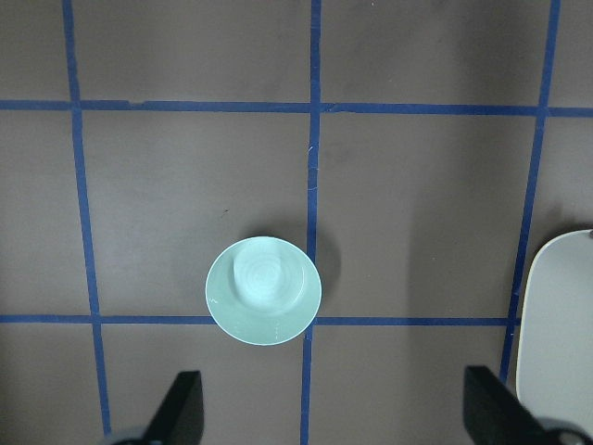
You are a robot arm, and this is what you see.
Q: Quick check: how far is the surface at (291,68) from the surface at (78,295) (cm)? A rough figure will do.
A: A straight line from the surface at (291,68) to the surface at (78,295) would be 34 centimetres long.
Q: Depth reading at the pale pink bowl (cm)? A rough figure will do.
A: I can't spot any pale pink bowl.
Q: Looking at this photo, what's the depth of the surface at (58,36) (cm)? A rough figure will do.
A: The camera is separated from the surface at (58,36) by 42 centimetres.
